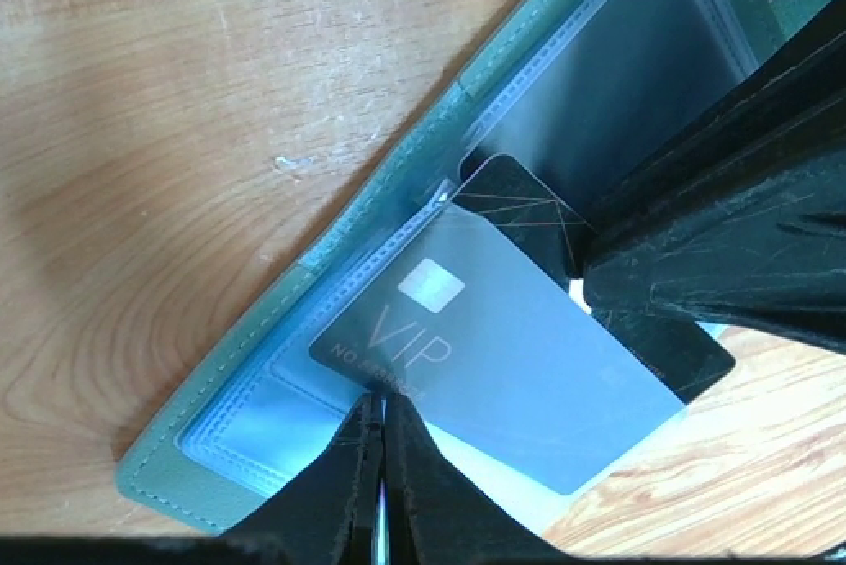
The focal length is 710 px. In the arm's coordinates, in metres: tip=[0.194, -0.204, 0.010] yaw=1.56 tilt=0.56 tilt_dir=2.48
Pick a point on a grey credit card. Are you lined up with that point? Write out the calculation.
Grey credit card: pixel (463, 333)
Where the gripper would land: (369, 389)
Gap right in the picture ≈ 0.015 m
Gap up in the picture ≈ 0.017 m
Picture right, in the arm's axes = (cos(yaw), sin(yaw)) = (cos(1.56), sin(1.56)) = (0.011, 1.000)
Picture up, in the arm's axes = (-sin(yaw), cos(yaw)) = (-1.000, 0.011)
Move = gap right × picture right + gap up × picture up = 0.015 × (0.011, 1.000) + 0.017 × (-1.000, 0.011) = (-0.017, 0.015) m
Target = tip + move = (0.194, -0.204) + (-0.017, 0.015) = (0.177, -0.189) m
Length of the move = √((-0.017)² + 0.015²) = 0.023 m
Lined up (within 0.02 m)? 0.023 ≥ 0.02, so no
